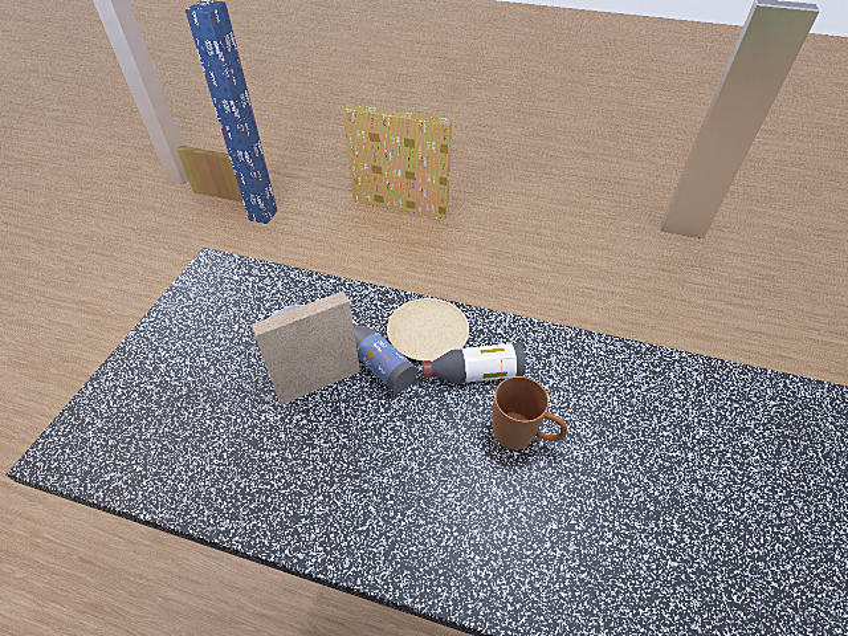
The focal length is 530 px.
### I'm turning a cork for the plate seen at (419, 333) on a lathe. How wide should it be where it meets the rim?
~145mm

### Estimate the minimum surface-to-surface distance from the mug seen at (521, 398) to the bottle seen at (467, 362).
~54mm

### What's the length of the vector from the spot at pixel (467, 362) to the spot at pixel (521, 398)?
~106mm

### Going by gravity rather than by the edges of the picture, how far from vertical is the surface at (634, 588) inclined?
~90°

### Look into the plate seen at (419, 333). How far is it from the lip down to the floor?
~11mm

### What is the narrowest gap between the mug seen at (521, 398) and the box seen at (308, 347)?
~242mm

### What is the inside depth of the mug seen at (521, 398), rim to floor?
~91mm

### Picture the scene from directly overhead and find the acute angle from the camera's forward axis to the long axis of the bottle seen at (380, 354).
~43°

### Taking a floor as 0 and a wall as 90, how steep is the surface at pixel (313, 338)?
~90°

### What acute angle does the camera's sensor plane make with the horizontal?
~42°

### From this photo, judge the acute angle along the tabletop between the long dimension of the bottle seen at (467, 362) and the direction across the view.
~7°

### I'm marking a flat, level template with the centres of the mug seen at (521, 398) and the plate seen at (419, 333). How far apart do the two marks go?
~248mm

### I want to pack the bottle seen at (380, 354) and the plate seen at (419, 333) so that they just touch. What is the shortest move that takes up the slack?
~12mm

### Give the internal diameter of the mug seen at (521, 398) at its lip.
~76mm

